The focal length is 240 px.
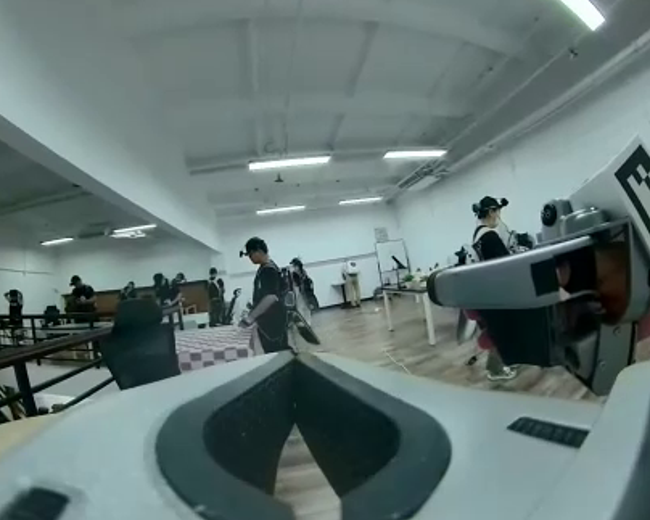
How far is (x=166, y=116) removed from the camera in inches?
105.90

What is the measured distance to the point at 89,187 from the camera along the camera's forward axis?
1402 millimetres

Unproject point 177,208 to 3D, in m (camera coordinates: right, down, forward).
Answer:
(-2.273, -0.775, 3.276)

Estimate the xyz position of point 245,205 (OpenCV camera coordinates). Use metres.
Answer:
(-1.961, -1.348, 5.664)

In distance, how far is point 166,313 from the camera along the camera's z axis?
2730mm

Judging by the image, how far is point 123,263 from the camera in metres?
4.86

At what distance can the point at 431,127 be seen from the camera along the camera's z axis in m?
4.46

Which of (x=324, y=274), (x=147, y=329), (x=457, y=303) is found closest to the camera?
(x=457, y=303)

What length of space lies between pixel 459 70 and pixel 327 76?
2.11m

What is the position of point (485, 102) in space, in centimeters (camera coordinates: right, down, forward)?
(312.7, -286.0, 367.7)

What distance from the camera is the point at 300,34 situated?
2.04 m

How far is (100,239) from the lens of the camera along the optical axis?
183.60 inches

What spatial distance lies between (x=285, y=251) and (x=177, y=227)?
3038mm

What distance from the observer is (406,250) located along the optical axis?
21.402 feet

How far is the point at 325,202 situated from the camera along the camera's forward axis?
6.10m

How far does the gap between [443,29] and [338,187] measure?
4318 mm

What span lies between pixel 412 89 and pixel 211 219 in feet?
16.55

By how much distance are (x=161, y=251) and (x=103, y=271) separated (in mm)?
1681

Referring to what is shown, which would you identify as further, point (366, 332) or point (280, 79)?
point (366, 332)

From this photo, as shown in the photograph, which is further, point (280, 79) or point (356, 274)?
point (356, 274)

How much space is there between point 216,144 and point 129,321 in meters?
3.59

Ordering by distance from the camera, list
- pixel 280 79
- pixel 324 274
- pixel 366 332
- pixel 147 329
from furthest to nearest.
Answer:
pixel 324 274 > pixel 366 332 > pixel 280 79 > pixel 147 329

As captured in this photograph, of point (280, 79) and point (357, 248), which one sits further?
point (357, 248)
